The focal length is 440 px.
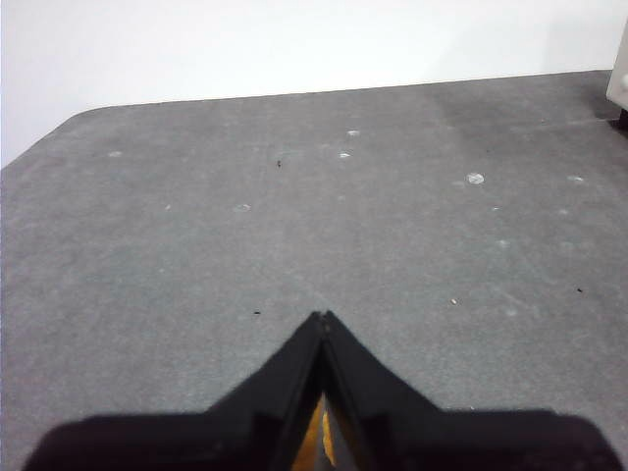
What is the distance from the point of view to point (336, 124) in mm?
613

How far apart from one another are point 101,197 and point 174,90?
32.7 centimetres

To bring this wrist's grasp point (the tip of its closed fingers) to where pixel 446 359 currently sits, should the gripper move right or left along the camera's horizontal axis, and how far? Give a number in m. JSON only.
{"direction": "right", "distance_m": 0.073}

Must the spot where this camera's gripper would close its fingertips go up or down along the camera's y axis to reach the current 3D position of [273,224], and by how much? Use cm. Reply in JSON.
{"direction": "up", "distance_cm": 4.1}

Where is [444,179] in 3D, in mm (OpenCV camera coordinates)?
(126, -59, 456)

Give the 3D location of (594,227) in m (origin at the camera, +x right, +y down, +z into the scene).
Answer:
(0.223, -0.008, 0.366)

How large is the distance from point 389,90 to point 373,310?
51.7cm

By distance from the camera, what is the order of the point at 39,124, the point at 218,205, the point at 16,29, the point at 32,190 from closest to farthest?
the point at 218,205
the point at 32,190
the point at 16,29
the point at 39,124

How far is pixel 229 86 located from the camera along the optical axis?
733 millimetres

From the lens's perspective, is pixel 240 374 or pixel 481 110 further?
pixel 481 110

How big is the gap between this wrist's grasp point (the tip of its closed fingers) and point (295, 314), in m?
0.184

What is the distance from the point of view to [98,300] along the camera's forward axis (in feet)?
1.086

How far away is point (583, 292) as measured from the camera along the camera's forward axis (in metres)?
0.302

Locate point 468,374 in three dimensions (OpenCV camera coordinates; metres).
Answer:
(0.084, 0.078, 0.254)

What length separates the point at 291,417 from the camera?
0.263 feet

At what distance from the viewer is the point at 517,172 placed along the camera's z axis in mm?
457

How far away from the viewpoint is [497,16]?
0.690m

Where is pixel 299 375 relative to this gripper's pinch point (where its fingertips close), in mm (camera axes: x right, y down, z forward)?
(-5, -1, -32)

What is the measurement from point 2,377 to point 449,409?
10.59 inches

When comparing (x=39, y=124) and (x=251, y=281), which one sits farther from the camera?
(x=39, y=124)

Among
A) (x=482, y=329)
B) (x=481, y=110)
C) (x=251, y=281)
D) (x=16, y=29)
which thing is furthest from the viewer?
(x=16, y=29)

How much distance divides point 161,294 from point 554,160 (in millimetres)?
410

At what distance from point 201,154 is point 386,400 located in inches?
20.29

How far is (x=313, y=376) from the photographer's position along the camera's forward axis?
103 mm

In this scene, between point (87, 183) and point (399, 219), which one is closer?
point (399, 219)

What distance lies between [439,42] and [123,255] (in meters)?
0.583

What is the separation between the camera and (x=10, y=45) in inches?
26.57
